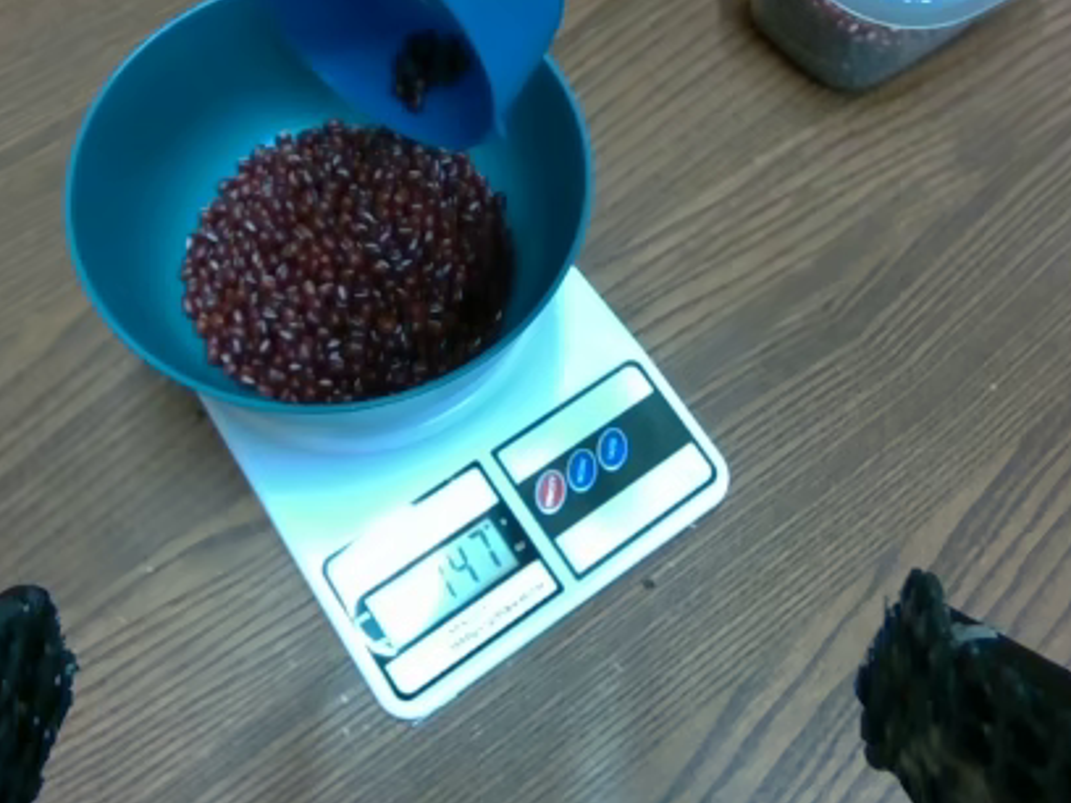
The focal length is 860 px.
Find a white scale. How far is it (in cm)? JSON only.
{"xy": [471, 507], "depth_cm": 31.0}
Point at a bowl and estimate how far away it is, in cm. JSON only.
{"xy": [213, 87], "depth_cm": 31.8}
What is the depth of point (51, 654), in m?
0.094
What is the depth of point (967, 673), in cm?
8.1
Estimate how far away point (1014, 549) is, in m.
0.325
